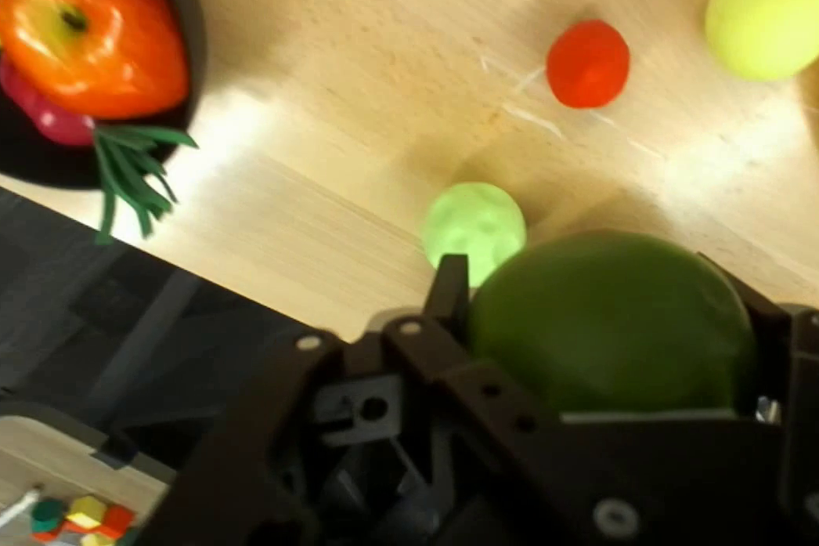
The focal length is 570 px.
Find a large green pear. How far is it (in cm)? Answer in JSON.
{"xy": [615, 327], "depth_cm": 11.6}
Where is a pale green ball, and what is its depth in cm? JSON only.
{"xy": [474, 226], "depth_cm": 33.4}
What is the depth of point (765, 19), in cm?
26.4
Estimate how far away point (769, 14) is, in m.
0.26
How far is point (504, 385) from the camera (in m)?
0.09
